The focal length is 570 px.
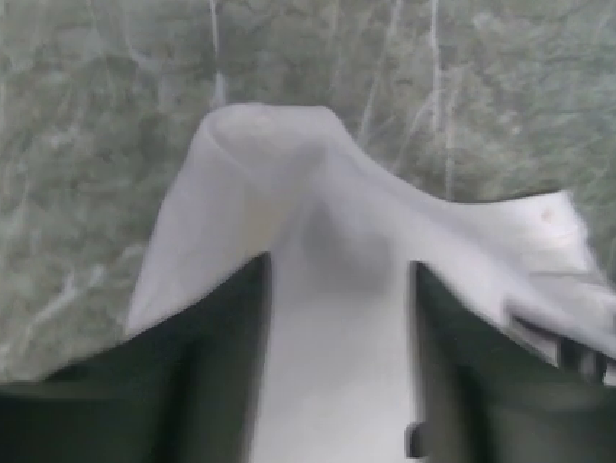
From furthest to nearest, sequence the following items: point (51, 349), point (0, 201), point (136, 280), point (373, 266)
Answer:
point (373, 266) > point (136, 280) > point (0, 201) > point (51, 349)

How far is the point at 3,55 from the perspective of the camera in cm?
17.4

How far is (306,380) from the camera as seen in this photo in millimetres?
242

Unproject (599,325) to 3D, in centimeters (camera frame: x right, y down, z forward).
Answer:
(17.0, 5.5, 31.8)

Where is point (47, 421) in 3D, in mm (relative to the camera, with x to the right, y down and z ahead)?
(-32, 23, 74)

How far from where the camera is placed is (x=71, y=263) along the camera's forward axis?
19.7 centimetres

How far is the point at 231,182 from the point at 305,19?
6.7 cm

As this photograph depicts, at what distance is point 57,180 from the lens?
189mm

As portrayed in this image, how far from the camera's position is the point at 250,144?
0.699 ft

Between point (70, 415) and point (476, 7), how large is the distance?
0.760ft

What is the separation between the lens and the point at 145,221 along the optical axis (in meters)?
0.20

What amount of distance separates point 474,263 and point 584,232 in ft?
0.30

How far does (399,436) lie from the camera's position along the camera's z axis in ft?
0.86

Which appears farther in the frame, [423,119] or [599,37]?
[599,37]

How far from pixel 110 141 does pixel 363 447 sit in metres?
0.17

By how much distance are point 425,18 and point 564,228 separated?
0.460 feet

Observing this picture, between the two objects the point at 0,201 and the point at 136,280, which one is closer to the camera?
the point at 0,201

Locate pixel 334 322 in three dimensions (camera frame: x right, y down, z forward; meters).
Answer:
(0.011, 0.037, 0.231)

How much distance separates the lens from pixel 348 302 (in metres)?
0.23

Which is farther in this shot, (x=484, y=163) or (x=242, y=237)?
(x=484, y=163)

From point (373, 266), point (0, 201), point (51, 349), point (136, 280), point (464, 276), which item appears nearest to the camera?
point (51, 349)

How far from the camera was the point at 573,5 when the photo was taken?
10.57 inches

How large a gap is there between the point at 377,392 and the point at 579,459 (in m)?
0.19
